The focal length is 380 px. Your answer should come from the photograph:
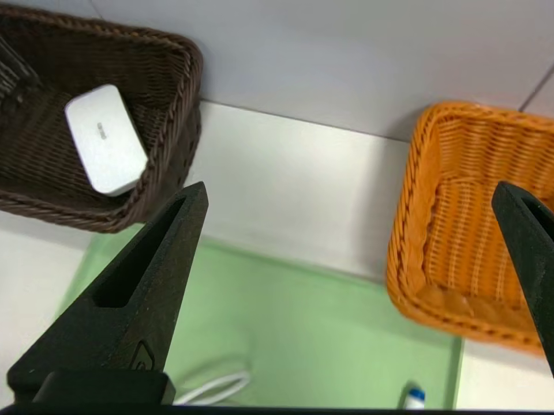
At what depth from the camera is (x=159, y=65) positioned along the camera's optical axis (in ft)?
1.327

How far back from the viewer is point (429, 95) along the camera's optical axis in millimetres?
333

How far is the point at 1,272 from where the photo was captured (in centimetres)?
42.7

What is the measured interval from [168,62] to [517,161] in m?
0.360

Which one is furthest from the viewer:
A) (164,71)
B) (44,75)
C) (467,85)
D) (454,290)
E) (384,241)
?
(44,75)

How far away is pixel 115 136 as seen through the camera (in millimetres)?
406

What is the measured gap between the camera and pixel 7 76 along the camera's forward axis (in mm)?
475

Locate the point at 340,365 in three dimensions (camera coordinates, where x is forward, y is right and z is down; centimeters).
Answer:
(34.0, 5.9, 14.6)

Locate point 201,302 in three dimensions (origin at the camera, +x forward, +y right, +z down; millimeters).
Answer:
(380, -74, 95)

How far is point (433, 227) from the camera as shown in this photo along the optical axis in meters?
0.366

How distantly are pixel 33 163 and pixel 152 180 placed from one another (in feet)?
0.729

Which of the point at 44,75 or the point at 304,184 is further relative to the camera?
the point at 44,75

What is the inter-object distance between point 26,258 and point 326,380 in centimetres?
34.2

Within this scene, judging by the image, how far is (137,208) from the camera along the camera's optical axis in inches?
12.45

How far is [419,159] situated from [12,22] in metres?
0.435

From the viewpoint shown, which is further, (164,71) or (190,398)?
(164,71)

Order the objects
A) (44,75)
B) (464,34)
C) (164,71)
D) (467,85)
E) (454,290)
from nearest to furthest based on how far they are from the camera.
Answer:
(464,34)
(467,85)
(454,290)
(164,71)
(44,75)

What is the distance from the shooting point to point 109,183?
397 millimetres

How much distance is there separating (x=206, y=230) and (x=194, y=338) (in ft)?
0.360

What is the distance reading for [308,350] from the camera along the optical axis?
348mm

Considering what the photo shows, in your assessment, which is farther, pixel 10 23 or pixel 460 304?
pixel 10 23

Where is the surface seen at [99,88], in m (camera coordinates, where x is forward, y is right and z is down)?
(0.436, -0.195, -0.132)

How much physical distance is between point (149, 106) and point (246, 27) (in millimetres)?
187
